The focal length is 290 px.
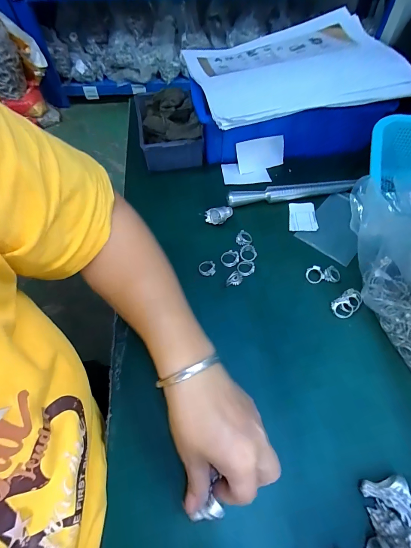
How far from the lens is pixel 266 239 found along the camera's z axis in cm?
40.4

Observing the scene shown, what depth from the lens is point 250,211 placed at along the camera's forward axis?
0.430 metres

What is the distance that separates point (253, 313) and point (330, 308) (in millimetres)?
91

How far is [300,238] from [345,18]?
0.373 m

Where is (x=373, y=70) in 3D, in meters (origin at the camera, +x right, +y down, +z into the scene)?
(0.236, -0.286, 0.412)

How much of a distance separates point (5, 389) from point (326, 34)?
0.616 meters

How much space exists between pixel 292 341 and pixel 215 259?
13.8cm

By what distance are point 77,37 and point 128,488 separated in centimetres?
251.0

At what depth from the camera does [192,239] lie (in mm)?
404

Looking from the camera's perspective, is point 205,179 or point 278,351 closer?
point 278,351

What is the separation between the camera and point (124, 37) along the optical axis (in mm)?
1703

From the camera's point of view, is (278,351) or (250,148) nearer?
(278,351)

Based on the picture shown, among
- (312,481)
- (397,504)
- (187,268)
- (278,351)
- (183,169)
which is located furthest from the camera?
(183,169)

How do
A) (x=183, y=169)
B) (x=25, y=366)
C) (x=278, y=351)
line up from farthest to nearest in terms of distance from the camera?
(x=183, y=169) > (x=278, y=351) > (x=25, y=366)

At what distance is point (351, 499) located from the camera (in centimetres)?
26.0

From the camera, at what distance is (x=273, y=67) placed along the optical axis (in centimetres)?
43.0

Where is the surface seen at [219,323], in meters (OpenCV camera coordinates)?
(0.016, 0.060, 0.352)

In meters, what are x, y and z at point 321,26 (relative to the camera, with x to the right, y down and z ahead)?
(0.186, -0.396, 0.468)

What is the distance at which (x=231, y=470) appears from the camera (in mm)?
212

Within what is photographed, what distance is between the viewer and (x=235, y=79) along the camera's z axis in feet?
1.357

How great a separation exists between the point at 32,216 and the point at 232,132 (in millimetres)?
336

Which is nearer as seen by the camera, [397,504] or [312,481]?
[397,504]

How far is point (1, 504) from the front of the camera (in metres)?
0.155
